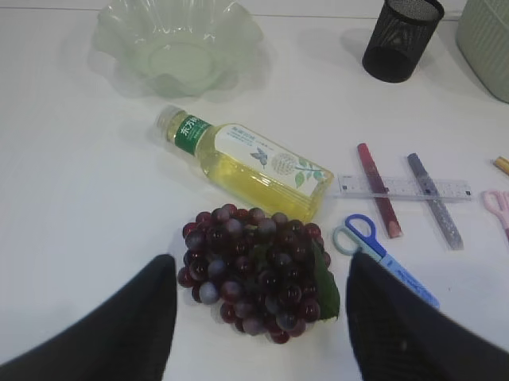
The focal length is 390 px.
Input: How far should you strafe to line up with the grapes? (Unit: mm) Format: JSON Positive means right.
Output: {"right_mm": -4}
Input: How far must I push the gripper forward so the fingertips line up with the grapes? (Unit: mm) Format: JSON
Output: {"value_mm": 191}
